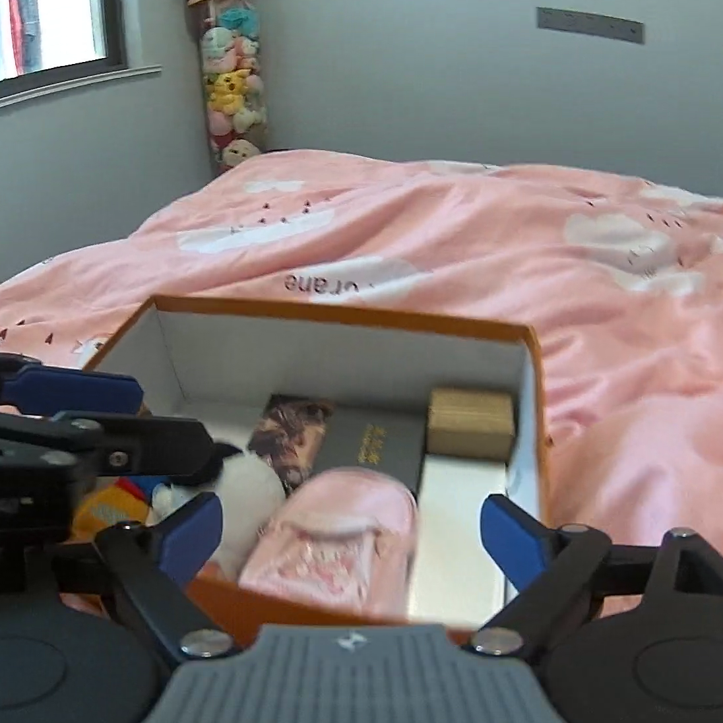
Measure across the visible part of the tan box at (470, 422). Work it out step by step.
Real size: about 4.9 cm
Edges: (466, 458), (475, 389)
Size in pixels = sqrt((475 - 466)^2 + (458 - 389)^2) = 70 px
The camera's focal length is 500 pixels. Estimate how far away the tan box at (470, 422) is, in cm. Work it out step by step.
Distance = focal length * real size / size in pixels = 500 * 4.9 / 70 = 35.0 cm
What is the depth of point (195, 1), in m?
1.55
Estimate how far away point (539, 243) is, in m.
0.54
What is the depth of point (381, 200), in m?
0.58
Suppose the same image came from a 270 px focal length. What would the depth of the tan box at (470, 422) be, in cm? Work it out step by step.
Distance = focal length * real size / size in pixels = 270 * 4.9 / 70 = 18.9 cm
